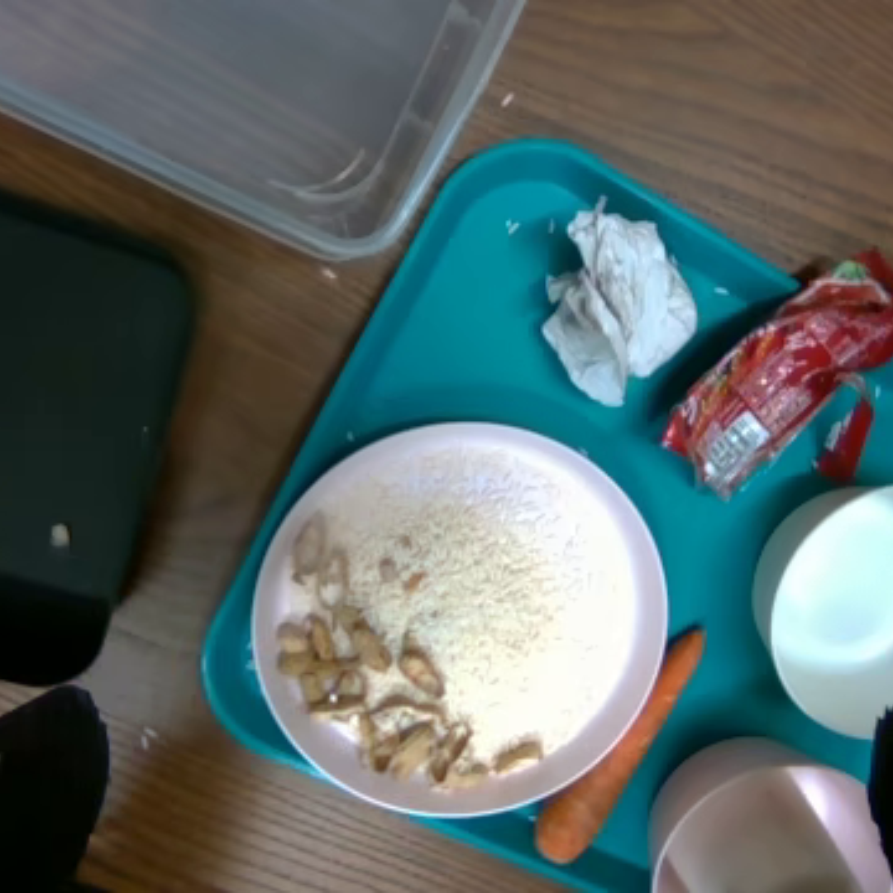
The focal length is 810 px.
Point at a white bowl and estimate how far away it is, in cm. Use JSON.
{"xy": [606, 512], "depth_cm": 36.5}
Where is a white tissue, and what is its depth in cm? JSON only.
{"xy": [623, 323], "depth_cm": 32.8}
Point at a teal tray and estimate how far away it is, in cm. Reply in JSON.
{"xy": [452, 358], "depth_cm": 35.8}
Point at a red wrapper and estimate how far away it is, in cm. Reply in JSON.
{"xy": [839, 331], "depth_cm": 35.3}
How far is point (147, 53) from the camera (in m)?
0.324
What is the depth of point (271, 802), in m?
0.385
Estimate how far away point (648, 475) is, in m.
0.378
